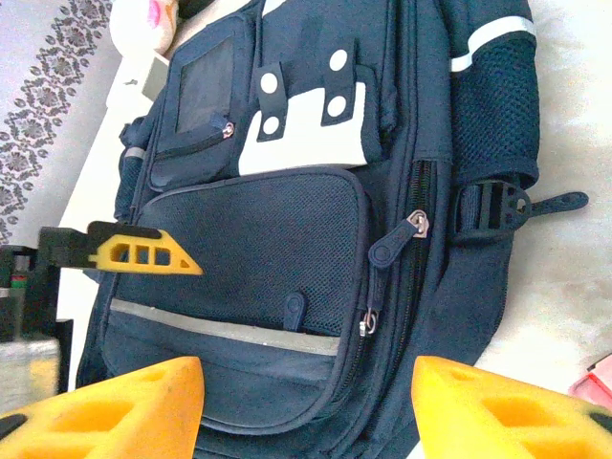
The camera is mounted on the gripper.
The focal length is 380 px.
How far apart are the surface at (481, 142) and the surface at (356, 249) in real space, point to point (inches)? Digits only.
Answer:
3.4
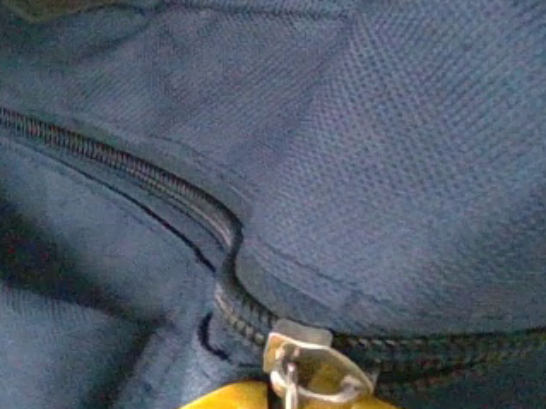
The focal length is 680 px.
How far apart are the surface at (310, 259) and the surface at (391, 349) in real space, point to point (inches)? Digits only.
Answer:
0.6
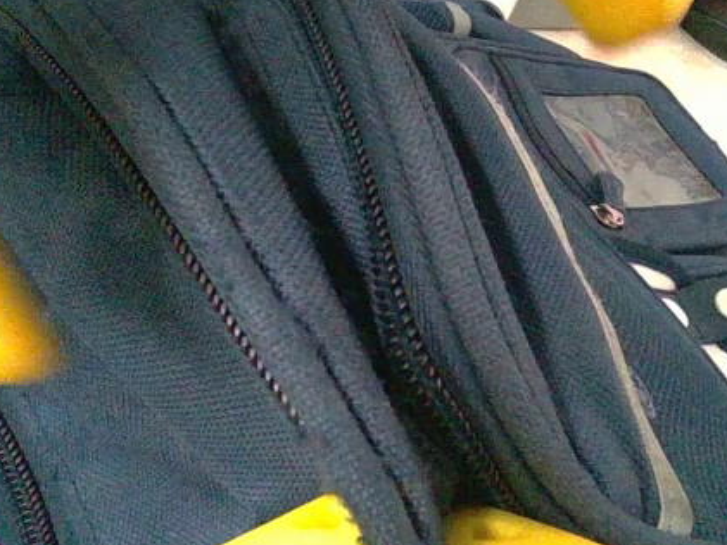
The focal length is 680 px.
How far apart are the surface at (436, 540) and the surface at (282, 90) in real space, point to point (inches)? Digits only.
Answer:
2.1
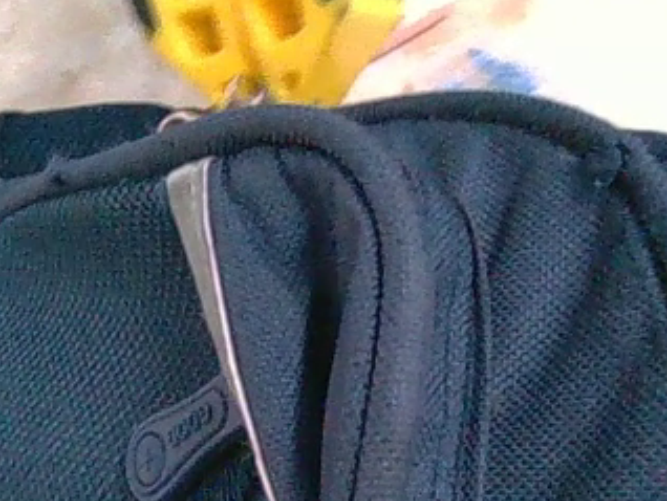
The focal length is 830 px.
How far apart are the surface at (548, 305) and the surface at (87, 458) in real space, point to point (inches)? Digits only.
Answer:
3.0
